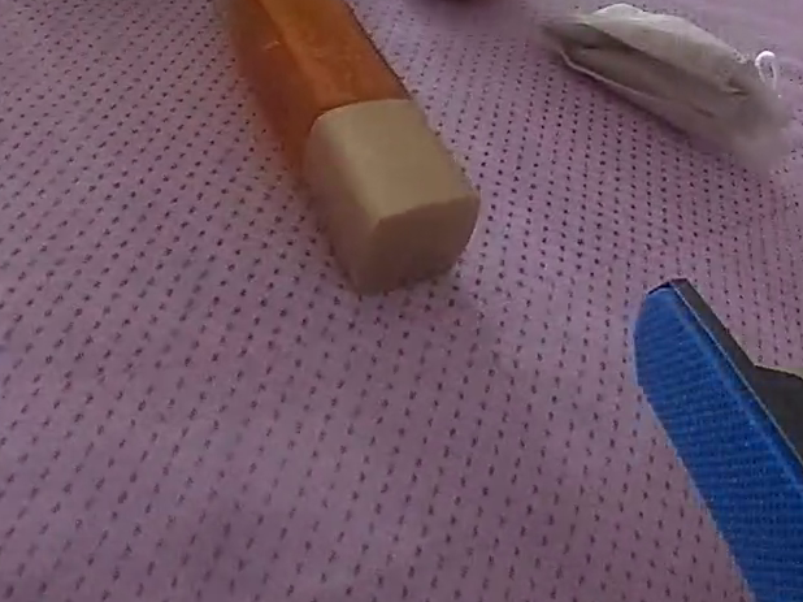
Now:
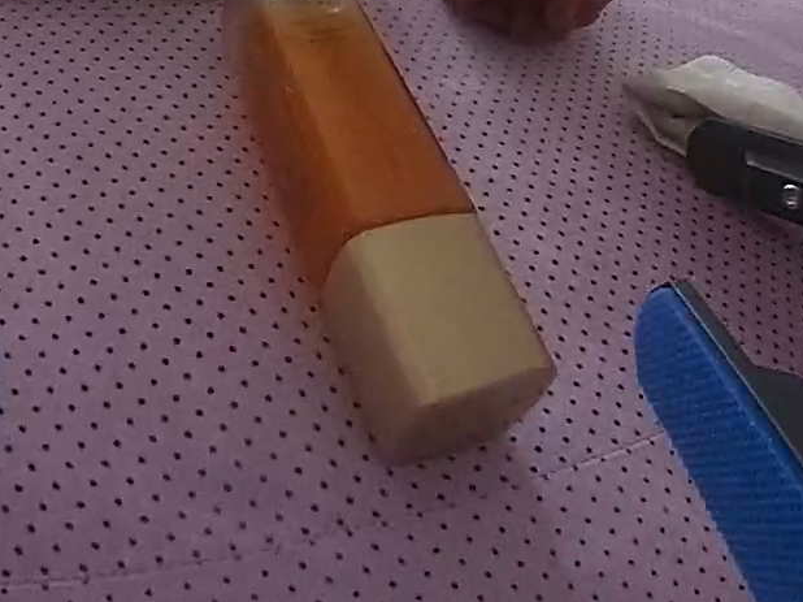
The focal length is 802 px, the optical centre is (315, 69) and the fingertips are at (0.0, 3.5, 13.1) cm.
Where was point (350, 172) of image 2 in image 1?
[315, 74]
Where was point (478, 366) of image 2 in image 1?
[419, 193]
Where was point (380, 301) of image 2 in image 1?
[340, 156]
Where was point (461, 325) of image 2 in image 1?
[404, 167]
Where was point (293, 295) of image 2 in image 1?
[279, 178]
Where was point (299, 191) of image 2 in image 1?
[278, 100]
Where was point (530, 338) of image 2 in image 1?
[461, 182]
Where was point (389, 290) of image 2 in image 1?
[347, 147]
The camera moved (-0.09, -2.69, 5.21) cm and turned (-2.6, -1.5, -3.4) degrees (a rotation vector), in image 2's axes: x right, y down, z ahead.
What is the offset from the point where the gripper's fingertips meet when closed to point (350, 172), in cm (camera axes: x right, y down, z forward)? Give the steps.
Match in image 1: (315, 74)
Lens distortion: small
Corrected for the turn = (315, 74) rotated by (2.6, 1.5, 3.4) degrees = (337, 38)
Disparity in y = 38 - 172 = -134 px
Pixels from centre = 38 - 69 = -31 px
Depth = (focal length * move down - pixels from centre * move ahead) / disparity = (802 * (-2.69) - (-31) * 5.21) / (-134) = (-2157.38 - (-161.51)) / (-134) = -1995.87 / (-134) = 14.9 cm
Right of the camera = (x - centre x) * depth / focal length = (350 - 315) * 14.9 / 802 = 0.7 cm
Down from the camera = (y - centre y) * depth / focal length = (172 - 69) * 14.9 / 802 = 1.9 cm
From the fingertips = (right, down, depth) - fingertips = (0.7, 1.9, 14.9) - (0.0, 3.5, 13.1) = (0.7, -1.6, 1.8) cm
Between the fingers? no
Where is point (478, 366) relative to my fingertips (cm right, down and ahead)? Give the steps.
Match in image 1: (419, 193)
Lens distortion: too large to triangulate
Depth by eye ≈ 12.1 cm
Right of the camera ≈ 2.6 cm
Down from the camera ≈ 4.8 cm
From the fingertips = (right, down, depth) - fingertips = (2.6, 4.8, 12.1) - (0.0, 3.5, 13.1) = (2.6, 1.3, -1.0) cm
Between the fingers? maybe
